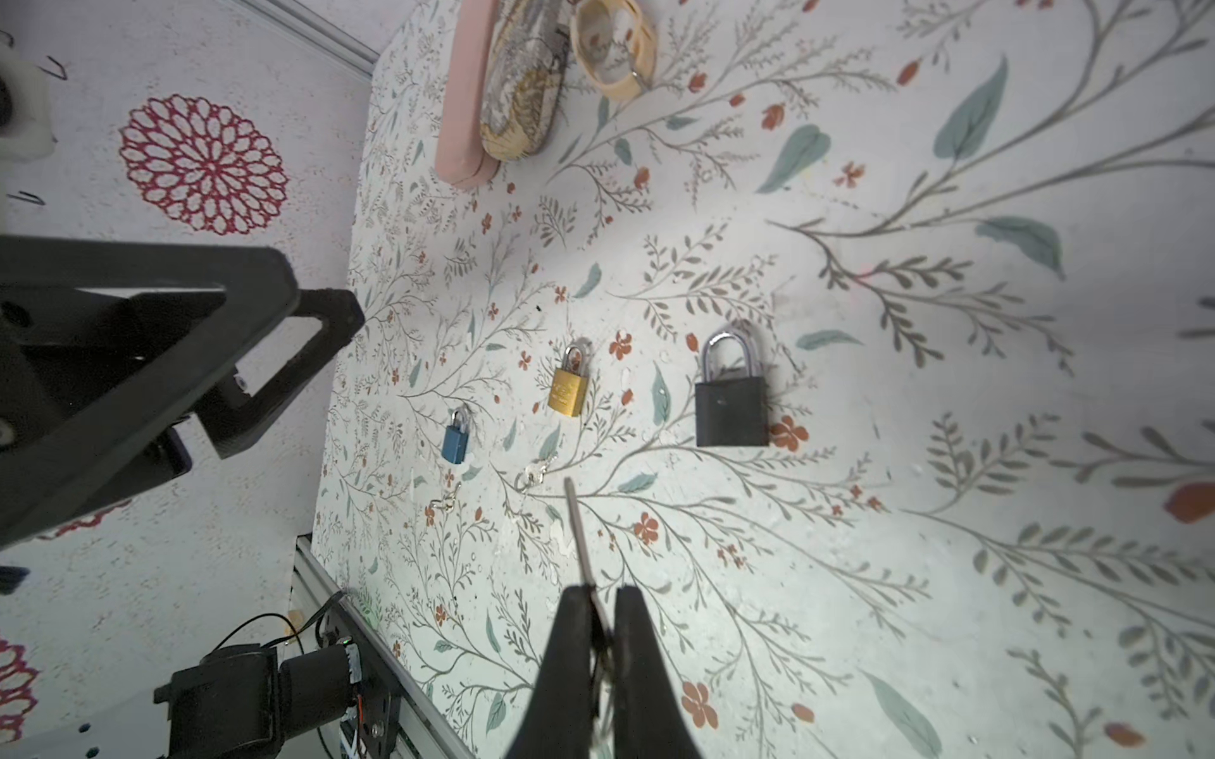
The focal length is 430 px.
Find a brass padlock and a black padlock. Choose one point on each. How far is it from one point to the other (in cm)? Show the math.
Brass padlock: pixel (567, 393), depth ≈ 26.3 cm
Black padlock: pixel (731, 407), depth ≈ 18.7 cm
Offset across the image ≈ 7.9 cm
Depth offset = 26.3 − 18.7 = 7.6 cm
Total distance = √(offset across the image² + depth offset²) = √(7.9² + 7.6²) = 11.0 cm
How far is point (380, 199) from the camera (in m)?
0.57
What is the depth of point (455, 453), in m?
0.35
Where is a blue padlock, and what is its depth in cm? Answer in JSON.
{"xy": [457, 431], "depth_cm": 35.6}
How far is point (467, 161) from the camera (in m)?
0.35
